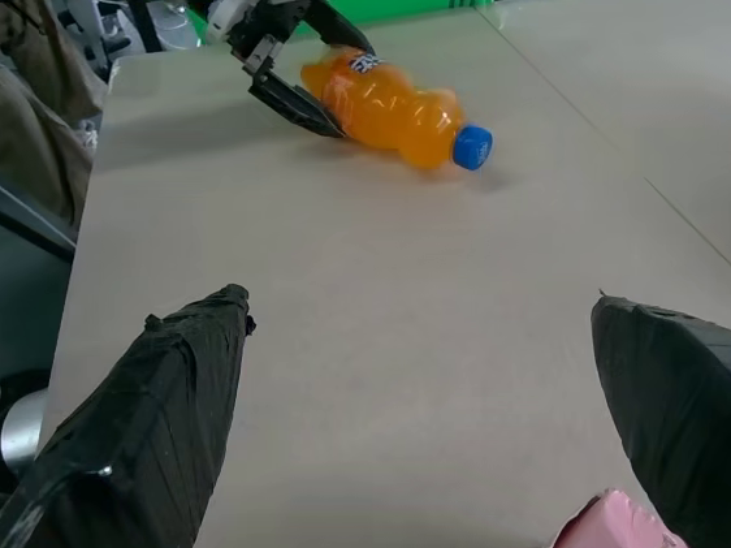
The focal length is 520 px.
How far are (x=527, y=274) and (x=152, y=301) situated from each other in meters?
0.215

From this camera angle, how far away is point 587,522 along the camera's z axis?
0.149 metres

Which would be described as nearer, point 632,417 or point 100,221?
point 632,417

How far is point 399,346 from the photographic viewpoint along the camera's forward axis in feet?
0.856

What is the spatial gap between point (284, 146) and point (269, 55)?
2.65 inches

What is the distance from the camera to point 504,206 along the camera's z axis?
1.077ft

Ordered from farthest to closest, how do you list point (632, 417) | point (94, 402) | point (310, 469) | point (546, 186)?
1. point (546, 186)
2. point (310, 469)
3. point (632, 417)
4. point (94, 402)

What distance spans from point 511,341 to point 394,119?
6.44 inches

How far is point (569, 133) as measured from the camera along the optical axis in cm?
37.7

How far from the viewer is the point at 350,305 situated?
28.2 centimetres

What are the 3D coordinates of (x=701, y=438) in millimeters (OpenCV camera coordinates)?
(45, 22, 68)

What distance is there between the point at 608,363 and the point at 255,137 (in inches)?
13.95

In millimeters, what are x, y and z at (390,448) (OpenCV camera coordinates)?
(11, 77, 225)

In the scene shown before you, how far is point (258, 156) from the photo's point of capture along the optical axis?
382 millimetres

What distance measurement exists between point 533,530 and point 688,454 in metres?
0.148

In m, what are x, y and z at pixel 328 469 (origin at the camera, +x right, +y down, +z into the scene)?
(-0.016, 0.084, 0.220)

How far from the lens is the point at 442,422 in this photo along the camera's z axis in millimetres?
232

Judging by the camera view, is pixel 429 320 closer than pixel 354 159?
Yes

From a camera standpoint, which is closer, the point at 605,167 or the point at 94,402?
the point at 94,402

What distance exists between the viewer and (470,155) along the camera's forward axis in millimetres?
327

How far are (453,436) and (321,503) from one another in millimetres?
63

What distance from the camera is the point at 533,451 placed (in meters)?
0.219

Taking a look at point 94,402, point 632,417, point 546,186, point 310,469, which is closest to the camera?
point 94,402
